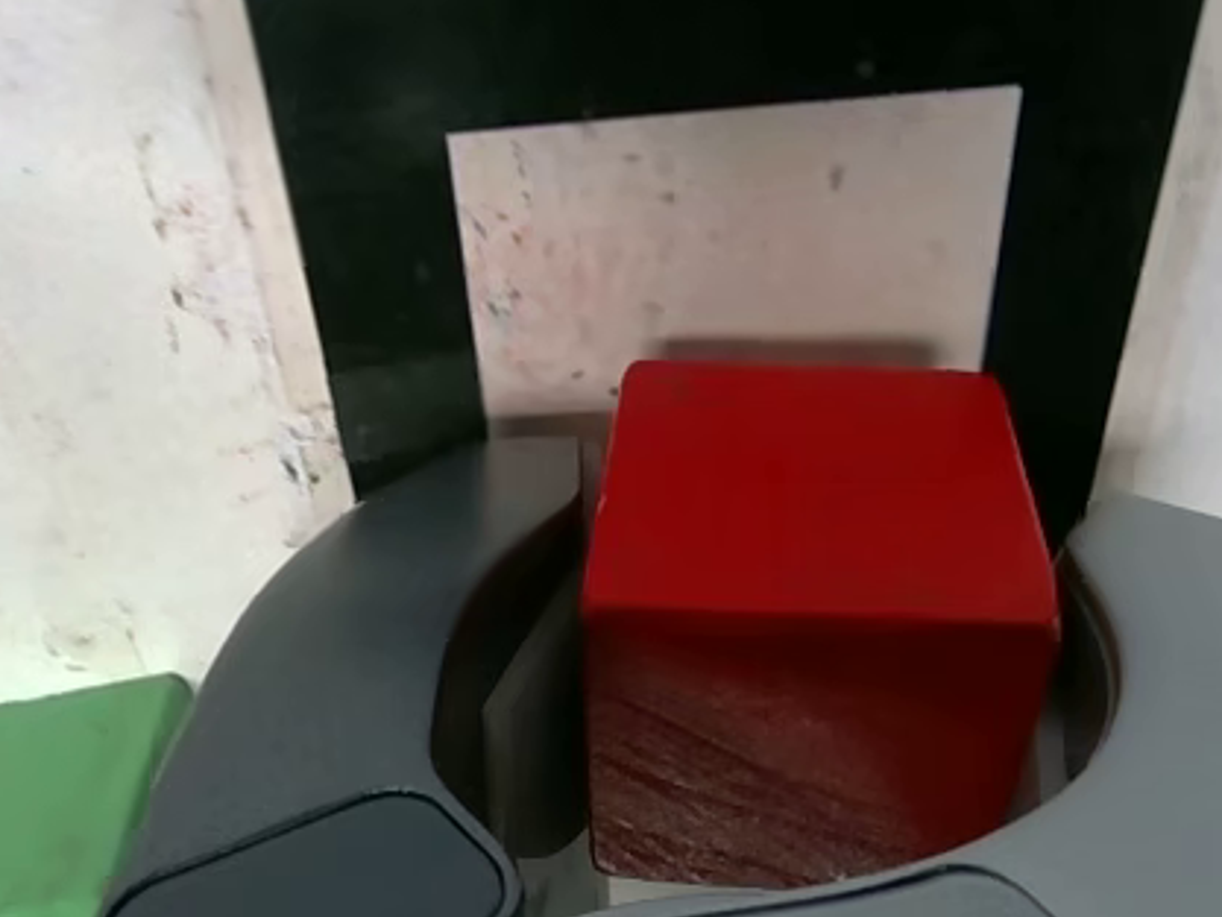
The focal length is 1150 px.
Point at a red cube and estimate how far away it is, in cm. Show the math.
Location: (821, 616)
Edges: (585, 617), (1057, 638)
Apparent span = √((1057 - 585)² + (638 - 617)²) = 472 px
Actual span ≈ 3.7 cm
Distance = focal length · actual span / apparent span = 1150 · 3.7 / 472 = 9.0 cm
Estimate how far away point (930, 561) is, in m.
0.096
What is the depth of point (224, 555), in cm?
15.0
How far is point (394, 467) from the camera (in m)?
0.143
